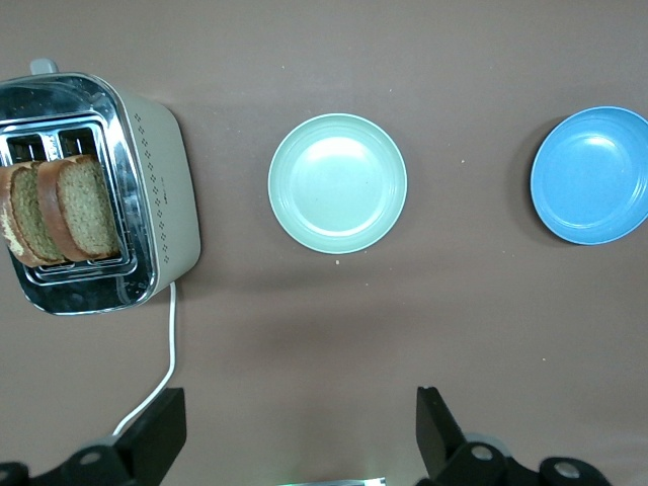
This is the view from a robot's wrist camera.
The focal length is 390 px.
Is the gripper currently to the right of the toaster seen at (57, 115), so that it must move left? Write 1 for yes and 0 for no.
1
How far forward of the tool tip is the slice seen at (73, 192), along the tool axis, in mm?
222 millimetres
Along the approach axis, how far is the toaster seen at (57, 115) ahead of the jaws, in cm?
23.7 centimetres
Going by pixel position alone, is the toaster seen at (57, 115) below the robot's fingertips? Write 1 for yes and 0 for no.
0
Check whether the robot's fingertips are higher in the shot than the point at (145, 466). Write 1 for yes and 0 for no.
1
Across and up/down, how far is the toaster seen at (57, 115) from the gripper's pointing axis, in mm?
258 millimetres to the left, then 172 millimetres up
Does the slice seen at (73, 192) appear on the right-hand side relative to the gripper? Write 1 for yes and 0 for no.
0
